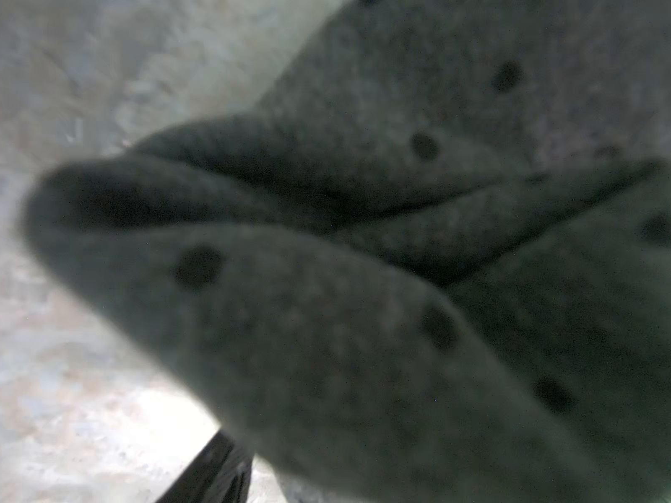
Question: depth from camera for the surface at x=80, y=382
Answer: ~87 mm

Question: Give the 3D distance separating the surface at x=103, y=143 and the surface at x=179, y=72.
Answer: ~21 mm

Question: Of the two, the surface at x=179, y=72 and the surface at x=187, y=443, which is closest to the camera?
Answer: the surface at x=179, y=72

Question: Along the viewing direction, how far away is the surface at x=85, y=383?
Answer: ~88 mm

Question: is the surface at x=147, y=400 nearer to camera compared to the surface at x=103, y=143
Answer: no

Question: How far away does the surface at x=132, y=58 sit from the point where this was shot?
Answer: ~53 mm

